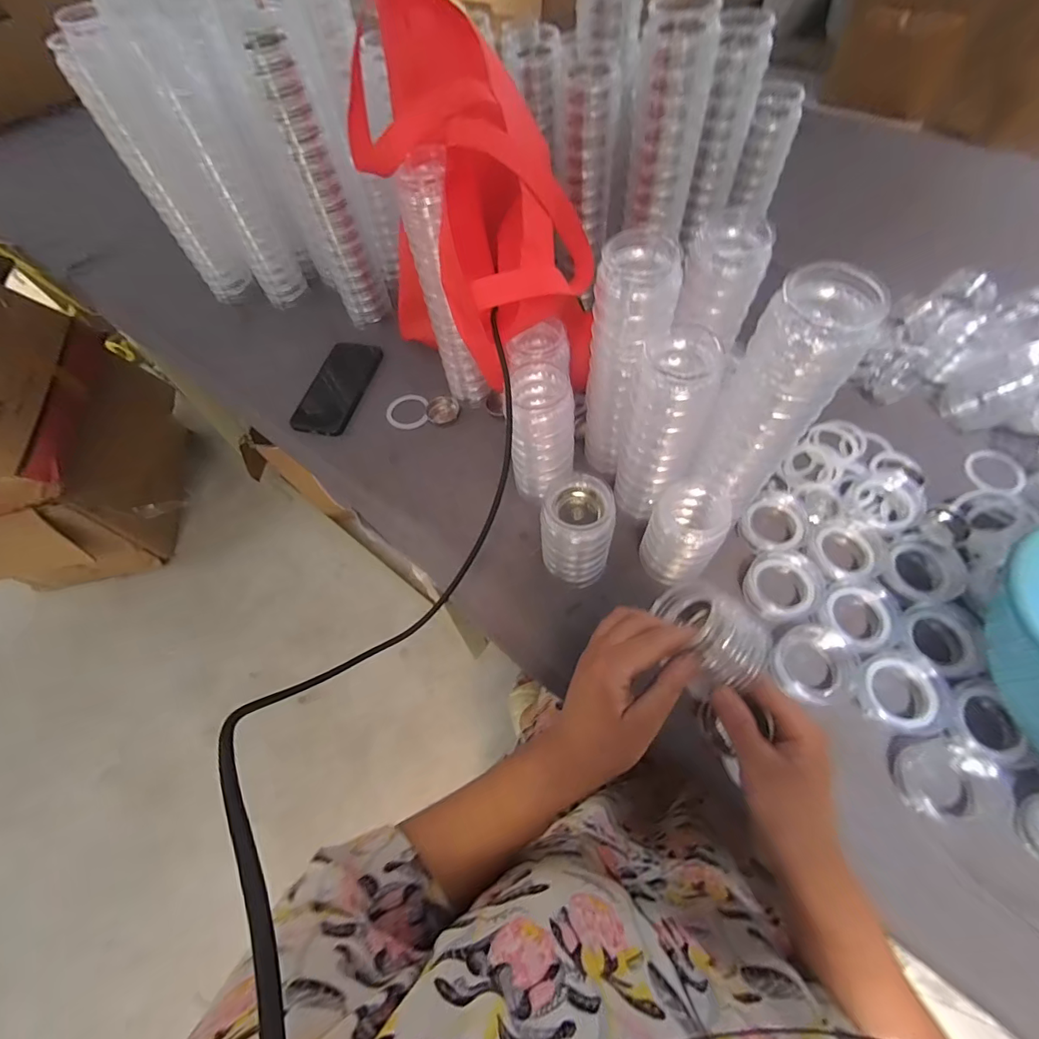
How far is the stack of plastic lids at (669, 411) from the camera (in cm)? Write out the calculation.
Edge pixels: (696, 326), (632, 518)
Real size ≈ 19.3 cm
Apparent size = √((696 - 632)² + (518 - 326)²) = 202 px
Focal length ≈ 470 px
Distance from the camera = focal length × real size / apparent size = 470 × 19.3 / 202 = 44.9 cm
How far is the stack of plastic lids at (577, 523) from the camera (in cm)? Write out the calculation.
Edge pixels: (578, 472), (578, 586)
Real size ≈ 11.3 cm
Apparent size = 586 - 472 = 114 px
Distance from the camera = focal length × real size / apparent size = 470 × 11.3 / 114 = 46.6 cm
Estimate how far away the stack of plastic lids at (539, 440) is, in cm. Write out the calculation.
Edge pixels: (541, 362), (541, 499)
Real size ≈ 14.7 cm
Apparent size = 499 - 362 = 137 px
Distance from the camera = focal length × real size / apparent size = 470 × 14.7 / 137 = 50.4 cm
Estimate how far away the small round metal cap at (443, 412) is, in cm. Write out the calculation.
Edge pixels: (426, 410), (460, 410)
Real size ≈ 4.6 cm
Apparent size = 460 - 426 = 34 px
Distance from the camera = focal length × real size / apparent size = 470 × 4.6 / 34 = 63.6 cm
